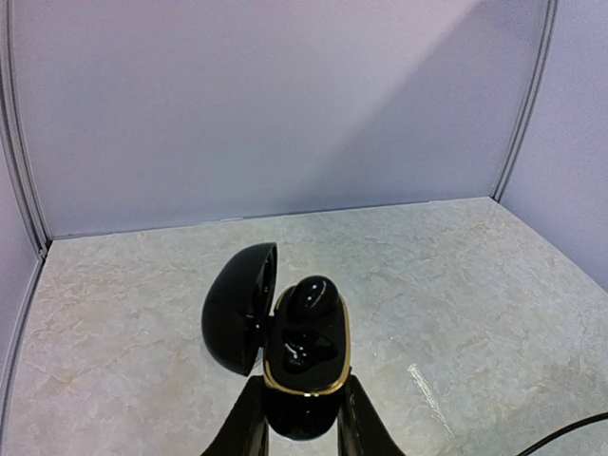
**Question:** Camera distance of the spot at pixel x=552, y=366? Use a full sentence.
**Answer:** Relative to the camera, the spot at pixel x=552, y=366 sits at a depth of 36.2 centimetres.

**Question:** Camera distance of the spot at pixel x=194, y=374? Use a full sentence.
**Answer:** Relative to the camera, the spot at pixel x=194, y=374 sits at a depth of 32.6 centimetres.

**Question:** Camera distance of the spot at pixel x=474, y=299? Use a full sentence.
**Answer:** Relative to the camera, the spot at pixel x=474, y=299 sits at a depth of 48.3 centimetres.

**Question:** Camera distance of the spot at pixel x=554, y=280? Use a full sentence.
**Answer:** Relative to the camera, the spot at pixel x=554, y=280 sits at a depth of 54.8 centimetres.

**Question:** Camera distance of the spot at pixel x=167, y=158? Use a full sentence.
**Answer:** Relative to the camera, the spot at pixel x=167, y=158 sits at a depth of 50.9 centimetres.

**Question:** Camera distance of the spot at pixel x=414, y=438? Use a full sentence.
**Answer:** Relative to the camera, the spot at pixel x=414, y=438 sits at a depth of 28.4 centimetres.

